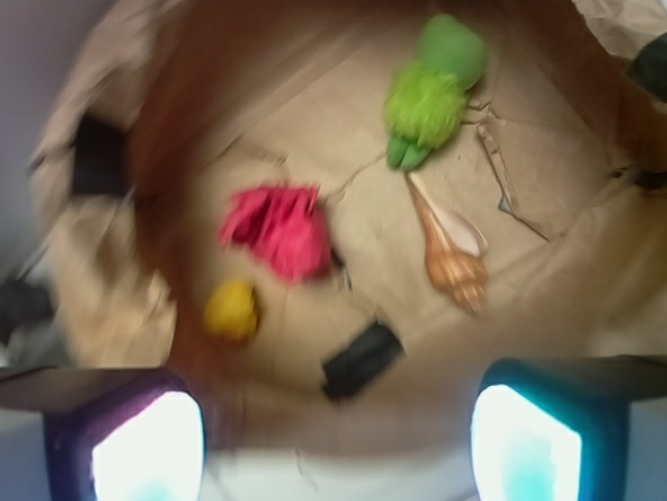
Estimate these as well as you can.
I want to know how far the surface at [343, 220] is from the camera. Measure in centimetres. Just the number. 21.9
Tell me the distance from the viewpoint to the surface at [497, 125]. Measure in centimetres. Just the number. 20.3
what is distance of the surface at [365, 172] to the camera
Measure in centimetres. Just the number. 21.8
